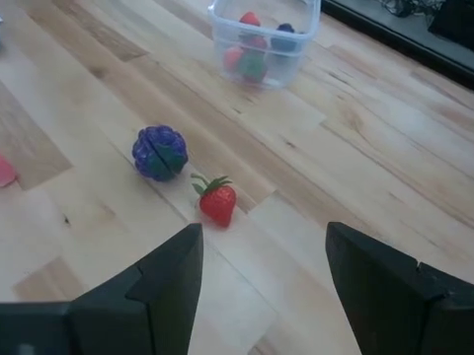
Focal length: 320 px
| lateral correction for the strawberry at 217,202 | Left |
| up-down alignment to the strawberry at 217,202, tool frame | Down by 2.3 in |
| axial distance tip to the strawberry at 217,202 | 5.9 in |
